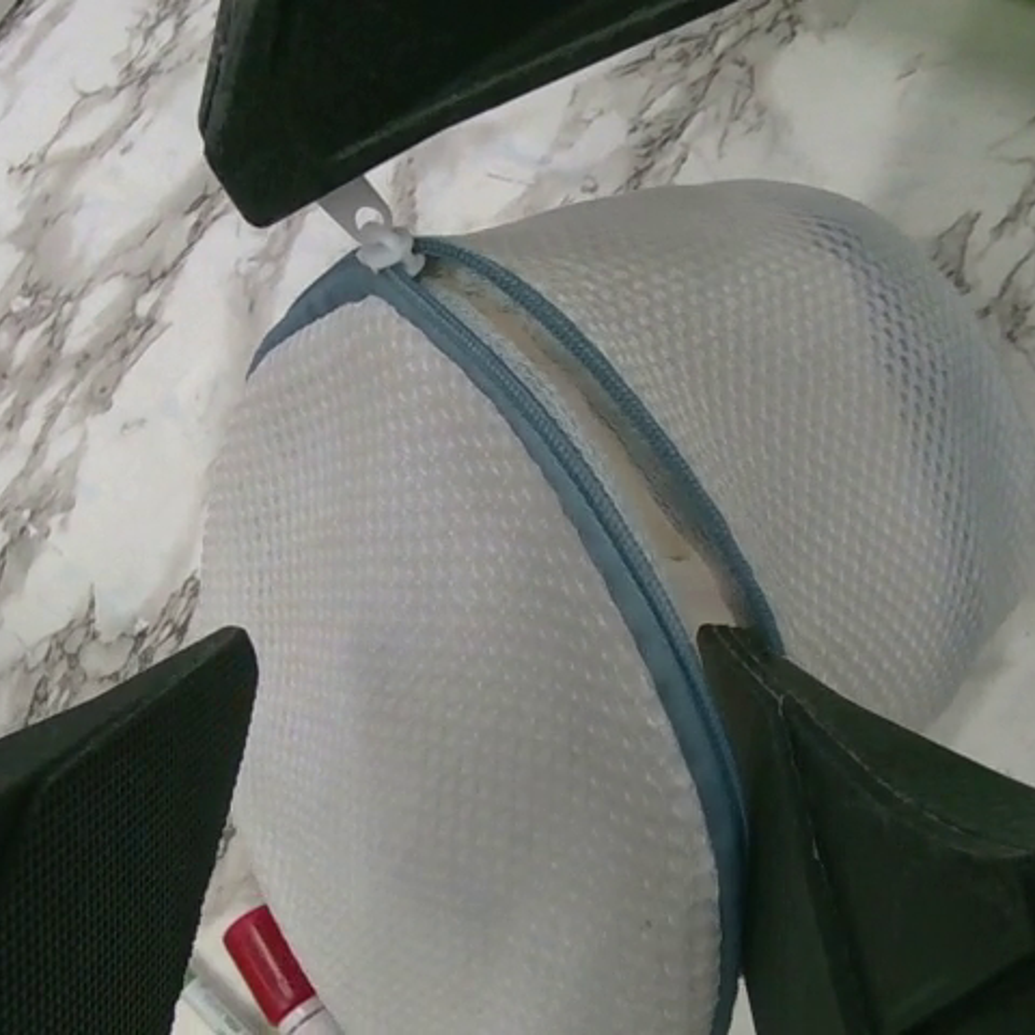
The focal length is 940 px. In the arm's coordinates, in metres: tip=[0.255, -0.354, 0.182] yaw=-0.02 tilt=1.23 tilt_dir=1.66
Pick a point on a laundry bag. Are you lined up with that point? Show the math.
Laundry bag: pixel (458, 712)
Going straight down, the gripper lands at: (471, 645)
Error right in the image ~ -0.005 m
Error up in the image ~ -0.009 m
Image right, in the arm's axes = (cos(yaw), sin(yaw)) = (cos(-0.02), sin(-0.02)) = (1.000, -0.020)
Image up, in the arm's axes = (-sin(yaw), cos(yaw)) = (0.020, 1.000)
Move = error right * image right + error up * image up = -0.005 * (1.000, -0.020) + (-0.009) * (0.020, 1.000) = (-0.005, -0.009) m
New position = tip + move = (0.255, -0.354) + (-0.005, -0.009) = (0.250, -0.363) m
Length of the move = sqrt((-0.005)**2 + (-0.009)**2) = 0.010 m
Lined up (within 0.02 m)? 0.010 < 0.02, so yes
